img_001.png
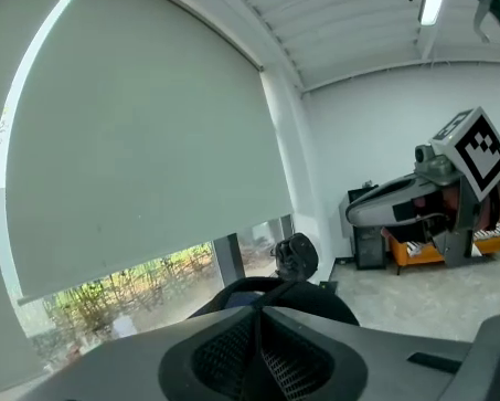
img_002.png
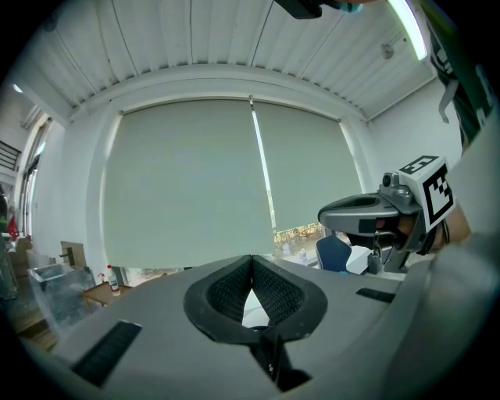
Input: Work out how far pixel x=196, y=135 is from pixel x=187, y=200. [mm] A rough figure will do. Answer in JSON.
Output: {"value_mm": 765}
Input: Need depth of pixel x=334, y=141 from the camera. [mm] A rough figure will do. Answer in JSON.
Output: {"value_mm": 1824}
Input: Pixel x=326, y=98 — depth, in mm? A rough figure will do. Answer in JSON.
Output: {"value_mm": 1582}
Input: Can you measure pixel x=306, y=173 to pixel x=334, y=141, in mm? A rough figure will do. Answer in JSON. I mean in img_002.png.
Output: {"value_mm": 1142}
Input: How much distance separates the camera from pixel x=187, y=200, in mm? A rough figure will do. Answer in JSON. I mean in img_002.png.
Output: {"value_mm": 1097}
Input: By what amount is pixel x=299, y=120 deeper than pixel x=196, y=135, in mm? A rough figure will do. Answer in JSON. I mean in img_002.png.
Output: {"value_mm": 432}
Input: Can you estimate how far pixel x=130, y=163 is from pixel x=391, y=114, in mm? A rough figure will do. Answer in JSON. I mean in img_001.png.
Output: {"value_mm": 3452}
